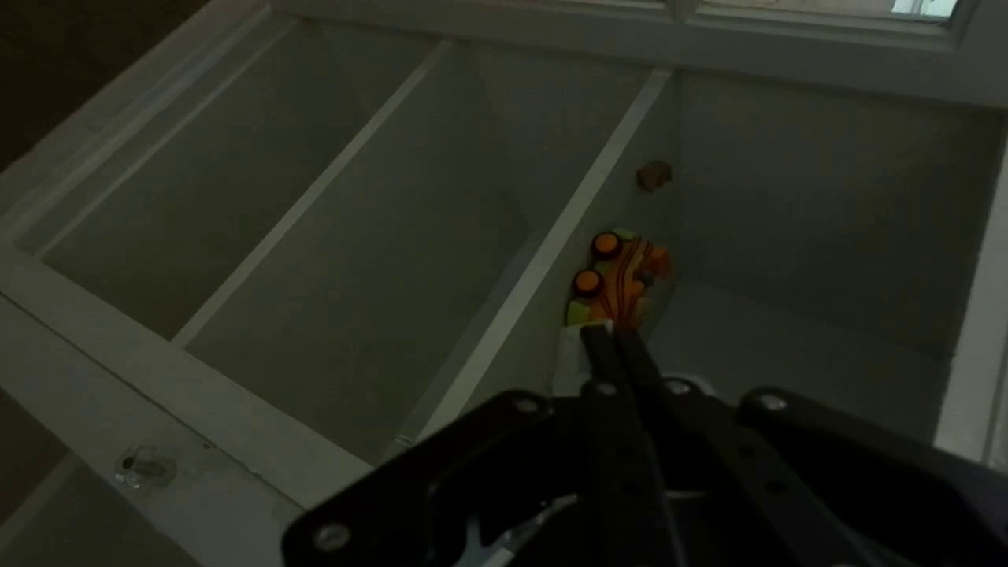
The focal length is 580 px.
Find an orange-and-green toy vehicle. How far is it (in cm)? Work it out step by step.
Pixel: (610, 286)
Opposite edges: (582, 270), (648, 301)
Size in pixels = sqrt((648 - 582)^2 + (301 - 270)^2) = 73 px
Actual size ≈ 6.9 cm
Distance from the camera = focal length * actual size / size in pixels = 580 * 6.9 / 73 = 54.8 cm
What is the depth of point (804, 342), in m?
0.82
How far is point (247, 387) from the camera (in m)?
0.62
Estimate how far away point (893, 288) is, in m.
0.70
